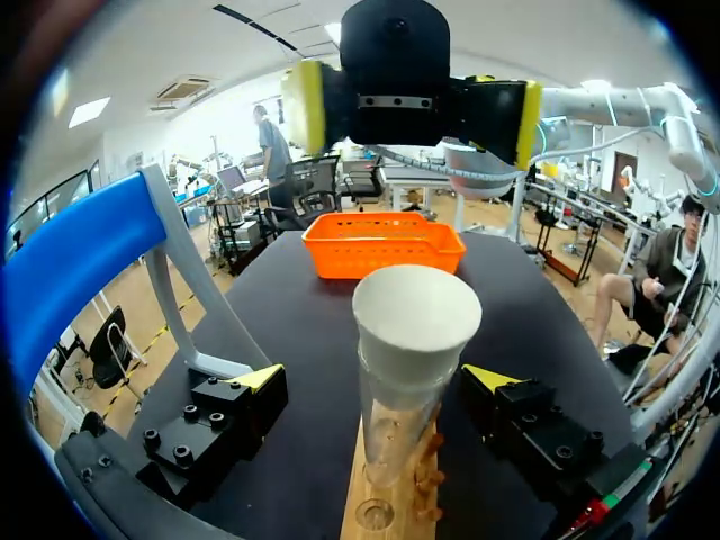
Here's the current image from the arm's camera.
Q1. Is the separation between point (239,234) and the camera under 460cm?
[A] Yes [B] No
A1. A

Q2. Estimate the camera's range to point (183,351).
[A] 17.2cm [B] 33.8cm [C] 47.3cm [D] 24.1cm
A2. D

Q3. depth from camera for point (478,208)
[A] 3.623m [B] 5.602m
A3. A

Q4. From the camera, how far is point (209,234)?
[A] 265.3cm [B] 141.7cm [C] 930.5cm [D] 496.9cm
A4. A

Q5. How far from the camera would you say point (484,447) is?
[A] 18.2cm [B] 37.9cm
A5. A

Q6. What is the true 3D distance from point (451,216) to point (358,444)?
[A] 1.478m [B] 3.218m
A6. B

